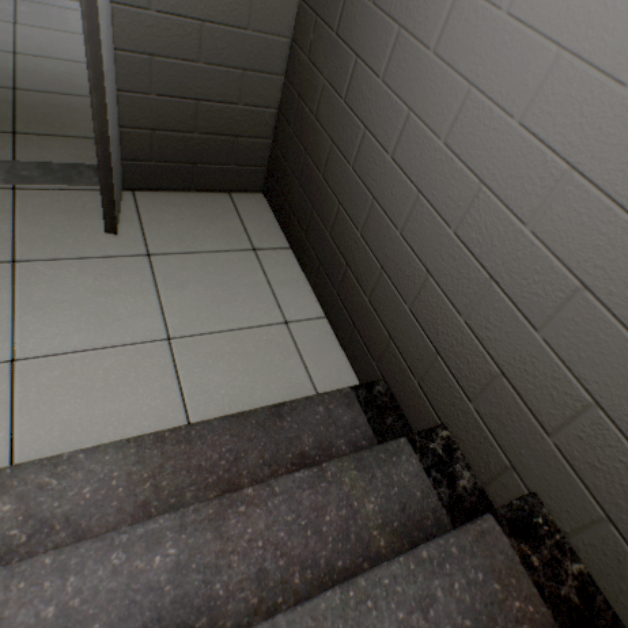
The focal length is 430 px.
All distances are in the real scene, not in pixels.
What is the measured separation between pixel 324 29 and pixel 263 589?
1.94 m

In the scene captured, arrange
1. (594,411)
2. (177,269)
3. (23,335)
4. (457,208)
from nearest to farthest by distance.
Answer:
(594,411) → (457,208) → (23,335) → (177,269)

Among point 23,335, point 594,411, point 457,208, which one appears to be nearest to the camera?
point 594,411

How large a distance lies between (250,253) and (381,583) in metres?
1.68

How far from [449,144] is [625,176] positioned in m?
0.52

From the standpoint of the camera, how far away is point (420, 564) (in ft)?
2.98

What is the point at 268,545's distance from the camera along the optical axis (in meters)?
1.03

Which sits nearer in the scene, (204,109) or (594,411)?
(594,411)

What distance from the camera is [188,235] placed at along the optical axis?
222 centimetres

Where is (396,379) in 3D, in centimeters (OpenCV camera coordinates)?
(31, 25, 161)

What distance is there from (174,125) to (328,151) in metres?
0.82

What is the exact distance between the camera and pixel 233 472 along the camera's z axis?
4.29 feet

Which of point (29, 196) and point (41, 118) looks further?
point (41, 118)

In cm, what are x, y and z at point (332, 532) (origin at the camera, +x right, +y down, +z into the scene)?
(5, 54, 108)

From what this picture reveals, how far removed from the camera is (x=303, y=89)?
78.6 inches

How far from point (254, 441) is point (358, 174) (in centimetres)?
104

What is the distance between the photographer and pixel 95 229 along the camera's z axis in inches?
82.5

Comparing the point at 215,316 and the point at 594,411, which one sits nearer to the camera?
the point at 594,411

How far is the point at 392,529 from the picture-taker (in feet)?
3.68

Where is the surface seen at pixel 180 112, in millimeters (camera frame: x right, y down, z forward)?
(-627, -960, 2126)

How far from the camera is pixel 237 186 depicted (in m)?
2.55

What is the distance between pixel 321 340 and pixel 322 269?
0.34 meters

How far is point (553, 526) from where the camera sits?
1.04 meters
